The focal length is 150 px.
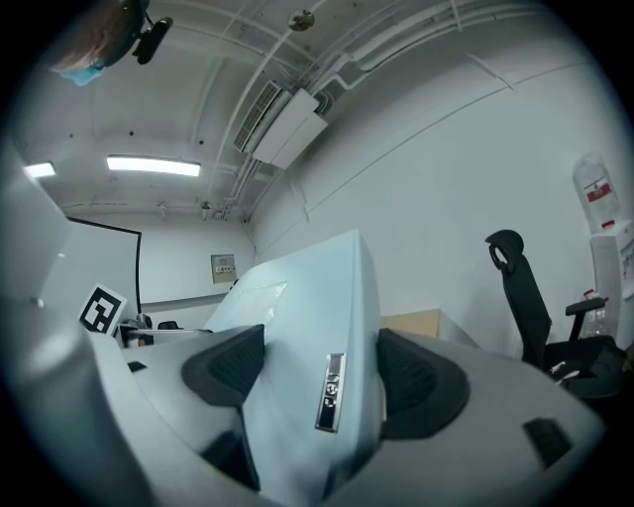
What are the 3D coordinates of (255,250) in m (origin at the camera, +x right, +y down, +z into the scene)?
(-1.376, -0.058, 3.086)

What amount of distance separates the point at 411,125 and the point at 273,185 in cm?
226.4

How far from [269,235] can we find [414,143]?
2.463 metres

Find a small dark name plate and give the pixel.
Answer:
(331, 392)

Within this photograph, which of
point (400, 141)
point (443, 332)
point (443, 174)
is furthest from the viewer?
point (400, 141)

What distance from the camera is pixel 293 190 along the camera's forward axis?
2.059m

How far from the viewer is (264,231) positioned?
9.033 feet

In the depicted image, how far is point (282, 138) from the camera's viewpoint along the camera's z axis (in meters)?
1.503

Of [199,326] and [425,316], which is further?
[199,326]

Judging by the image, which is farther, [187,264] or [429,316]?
[187,264]

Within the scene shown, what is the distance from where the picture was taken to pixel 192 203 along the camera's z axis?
7.180ft

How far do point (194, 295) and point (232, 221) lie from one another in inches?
67.72

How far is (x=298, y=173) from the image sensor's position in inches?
83.10

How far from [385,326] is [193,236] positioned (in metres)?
3.339

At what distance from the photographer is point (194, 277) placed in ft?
7.217

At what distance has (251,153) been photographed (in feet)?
5.346

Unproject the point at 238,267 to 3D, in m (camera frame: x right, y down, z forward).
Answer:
(-1.625, 0.306, 2.802)

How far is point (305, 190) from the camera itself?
1.998m
